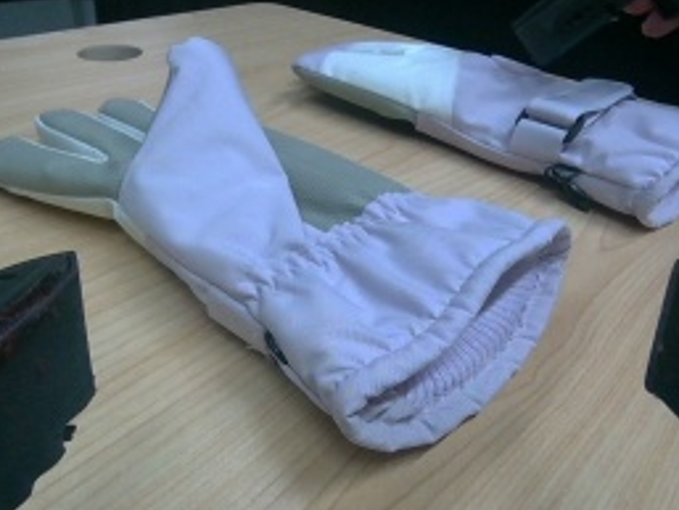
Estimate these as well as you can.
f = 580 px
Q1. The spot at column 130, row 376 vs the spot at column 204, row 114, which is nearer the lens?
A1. the spot at column 130, row 376

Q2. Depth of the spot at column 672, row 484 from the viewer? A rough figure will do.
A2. roughly 16 cm

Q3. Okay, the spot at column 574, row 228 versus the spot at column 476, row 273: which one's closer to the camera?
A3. the spot at column 476, row 273

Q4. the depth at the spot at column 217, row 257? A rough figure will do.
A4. roughly 18 cm

